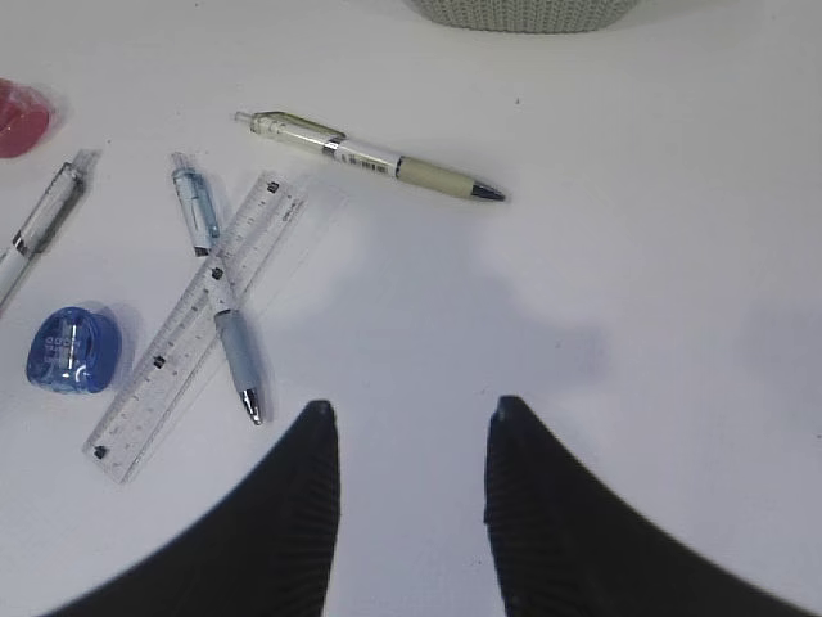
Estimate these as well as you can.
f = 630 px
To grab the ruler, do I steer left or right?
Left

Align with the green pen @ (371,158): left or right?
Left

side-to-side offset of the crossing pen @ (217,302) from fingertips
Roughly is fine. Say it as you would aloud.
Left nine centimetres

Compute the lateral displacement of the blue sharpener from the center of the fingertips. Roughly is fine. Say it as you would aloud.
Left fifteen centimetres

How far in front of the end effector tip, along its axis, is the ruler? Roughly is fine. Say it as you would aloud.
Seventeen centimetres

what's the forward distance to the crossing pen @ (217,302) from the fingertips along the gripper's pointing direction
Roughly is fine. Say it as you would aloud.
Seventeen centimetres

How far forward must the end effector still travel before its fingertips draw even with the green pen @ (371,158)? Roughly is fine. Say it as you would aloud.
Twenty-one centimetres

